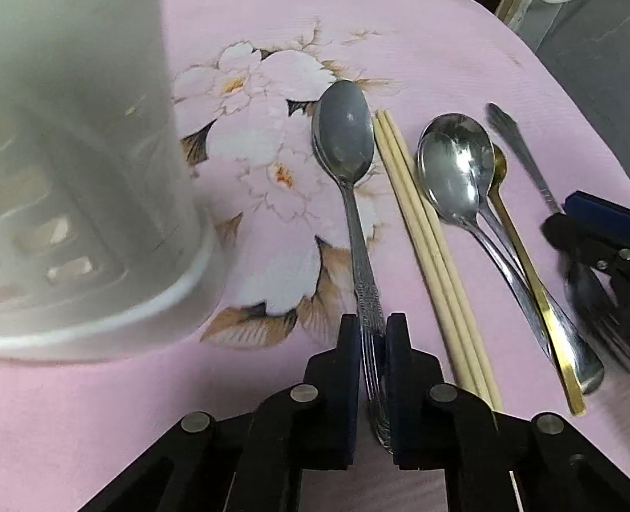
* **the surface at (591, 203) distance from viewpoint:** 0.136 m
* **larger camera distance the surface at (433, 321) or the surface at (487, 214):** the surface at (487, 214)
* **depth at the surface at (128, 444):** 0.093 m
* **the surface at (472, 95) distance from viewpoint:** 0.200 m
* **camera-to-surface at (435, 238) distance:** 0.146 m
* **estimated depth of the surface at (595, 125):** 0.577 m
